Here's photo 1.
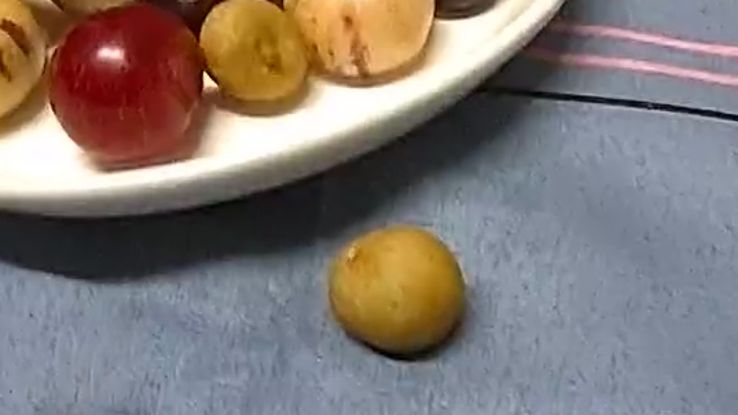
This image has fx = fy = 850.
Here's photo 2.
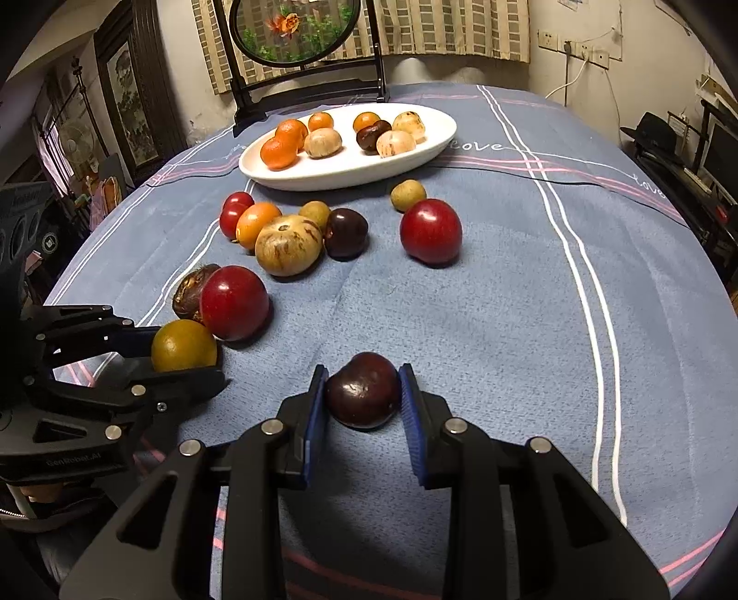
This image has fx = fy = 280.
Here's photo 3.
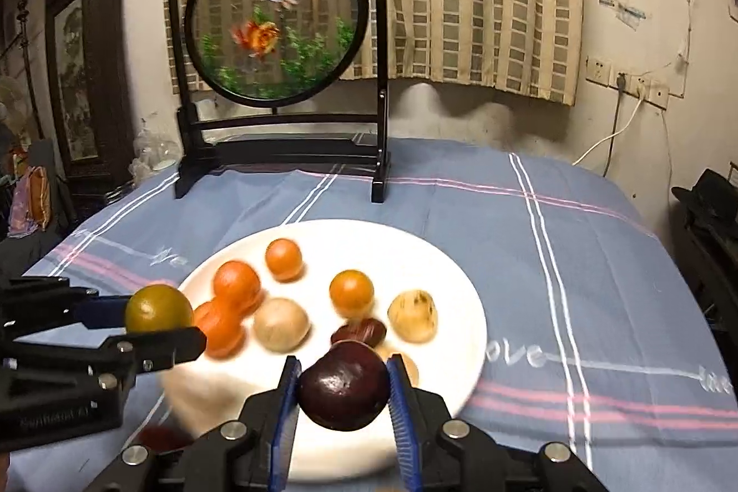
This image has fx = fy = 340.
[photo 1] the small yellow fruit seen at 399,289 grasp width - 1.1 in
